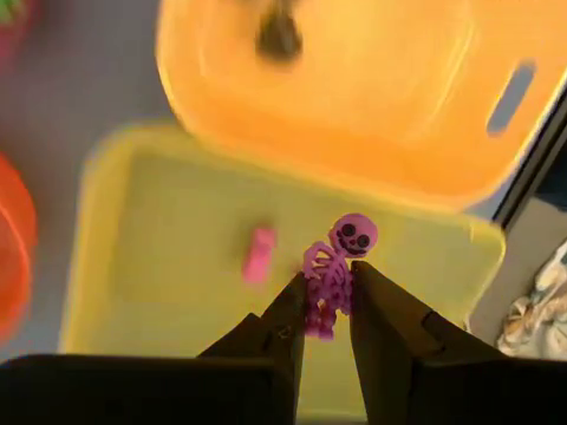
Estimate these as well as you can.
camera proximity the pale yellow tray @ (162, 283) vs the surface at (136, 98) - The surface at (136, 98).
camera-to-surface at (525, 274) distance - 63.7 inches.
the surface at (546, 123) depth (from camera) - 9.5 inches.
the small pink trinket @ (259, 255) observed depth - 8.4 inches.
range to the magenta skeleton @ (343, 246) - 4.0 inches.
Euclidean the magenta skeleton @ (343, 246)–the surface at (545, 353) - 80.5 inches.
nearer of the surface at (545, 353) and the surface at (405, 171) - The surface at (405, 171).
viewer distance to the surface at (37, 93) - 6.5 inches.
